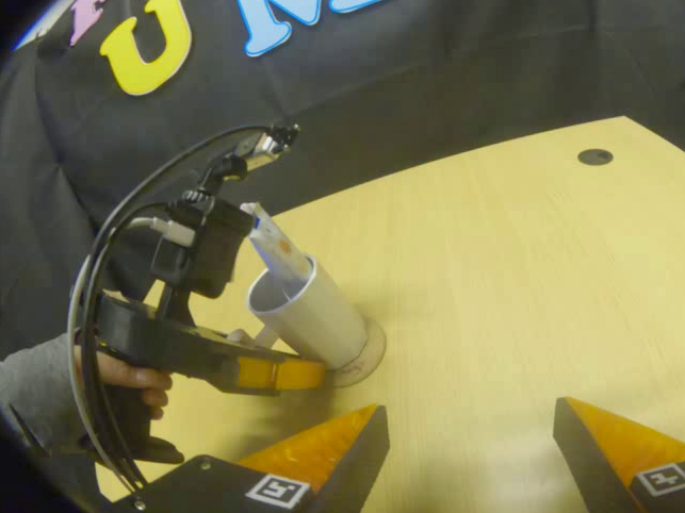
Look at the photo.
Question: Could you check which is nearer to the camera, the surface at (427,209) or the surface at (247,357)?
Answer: the surface at (247,357)

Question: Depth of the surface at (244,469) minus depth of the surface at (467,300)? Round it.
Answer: -0.22 m

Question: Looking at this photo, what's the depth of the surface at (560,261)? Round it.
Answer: 0.29 m

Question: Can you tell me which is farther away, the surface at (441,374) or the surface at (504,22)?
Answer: the surface at (504,22)

